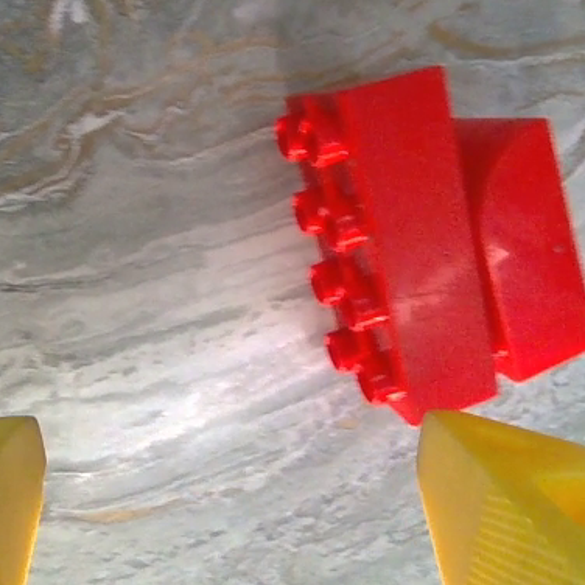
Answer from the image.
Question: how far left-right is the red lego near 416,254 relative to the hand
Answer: right: 1.3 inches

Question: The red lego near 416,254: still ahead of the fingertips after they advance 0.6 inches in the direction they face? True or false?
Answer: true

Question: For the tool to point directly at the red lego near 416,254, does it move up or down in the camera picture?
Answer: up

